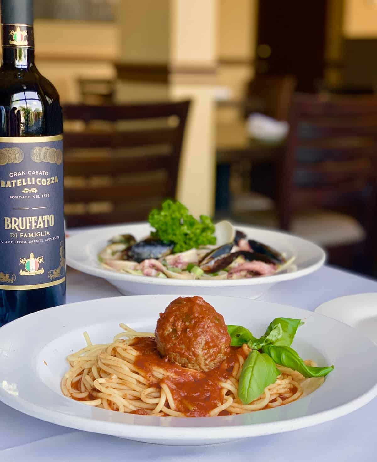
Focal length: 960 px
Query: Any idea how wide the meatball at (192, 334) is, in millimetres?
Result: I'd put it at 60 millimetres.
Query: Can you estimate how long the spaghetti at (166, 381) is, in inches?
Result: Roughly 7.1 inches.
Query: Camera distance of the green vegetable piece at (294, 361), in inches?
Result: I'd estimate 28.9 inches.
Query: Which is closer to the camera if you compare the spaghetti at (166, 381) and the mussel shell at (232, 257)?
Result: It's the spaghetti.
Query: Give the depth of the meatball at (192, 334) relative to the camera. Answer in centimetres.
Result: Estimated at 73.9 centimetres.
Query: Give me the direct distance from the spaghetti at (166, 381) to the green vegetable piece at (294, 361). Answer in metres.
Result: Looks like 0.098 metres.
